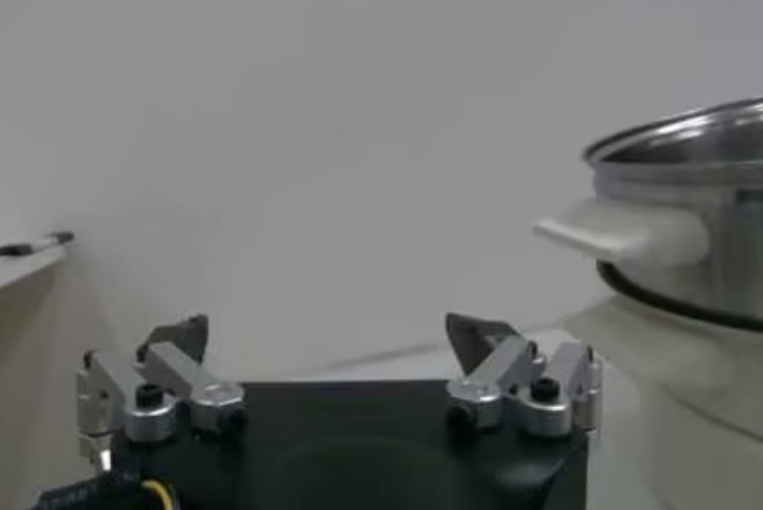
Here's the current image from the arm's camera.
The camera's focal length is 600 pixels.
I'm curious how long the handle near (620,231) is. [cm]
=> About 8.5 cm
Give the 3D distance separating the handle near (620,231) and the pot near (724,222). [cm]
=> About 4.2 cm
